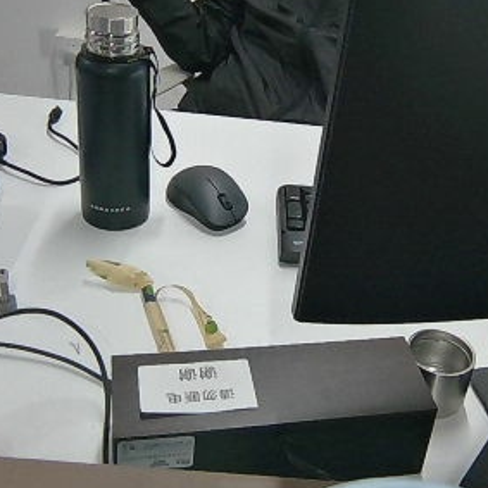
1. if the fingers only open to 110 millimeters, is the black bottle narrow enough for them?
yes
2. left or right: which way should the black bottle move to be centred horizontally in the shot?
right
